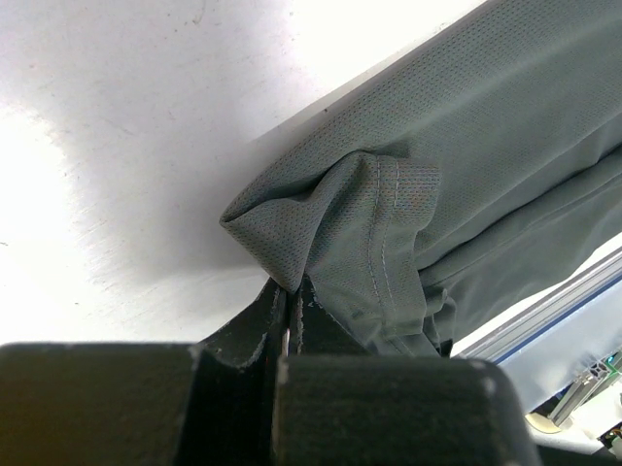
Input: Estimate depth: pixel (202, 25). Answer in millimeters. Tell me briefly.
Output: 91 mm from the camera.
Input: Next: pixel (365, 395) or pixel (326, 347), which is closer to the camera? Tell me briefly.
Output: Going with pixel (365, 395).
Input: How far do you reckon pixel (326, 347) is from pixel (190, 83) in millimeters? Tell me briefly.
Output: Roughly 74 mm.
